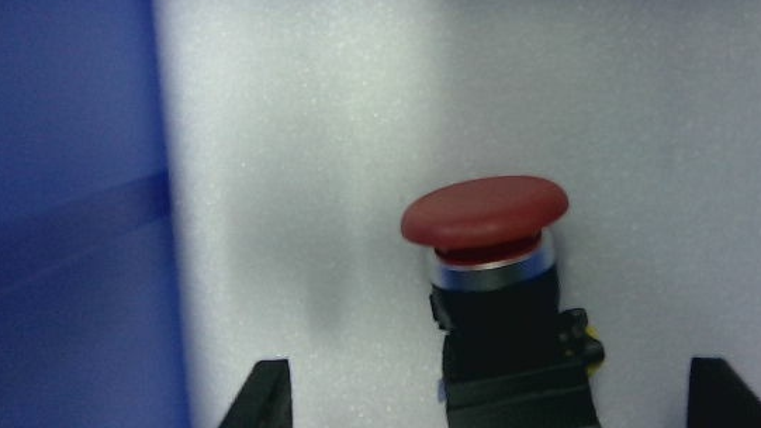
Under 8 centimeters from my fingertips to the red button? (Y/N)

Y.

